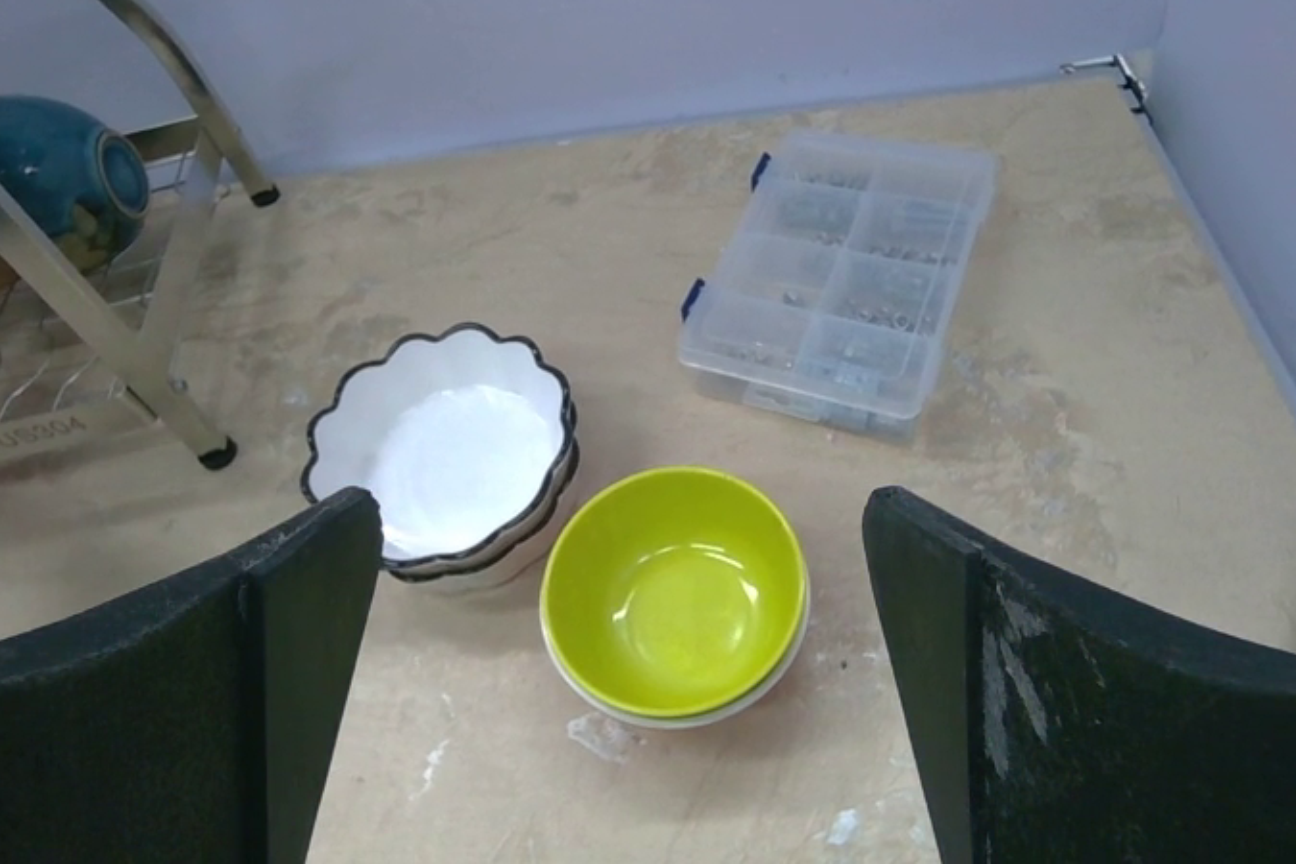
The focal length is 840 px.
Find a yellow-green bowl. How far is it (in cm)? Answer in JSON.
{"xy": [672, 586], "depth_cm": 40.0}
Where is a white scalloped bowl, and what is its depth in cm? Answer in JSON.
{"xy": [442, 432], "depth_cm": 46.7}
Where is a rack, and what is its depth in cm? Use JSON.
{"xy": [35, 369], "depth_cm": 60.6}
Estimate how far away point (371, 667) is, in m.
0.426
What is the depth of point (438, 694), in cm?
41.1
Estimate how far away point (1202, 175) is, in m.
0.555
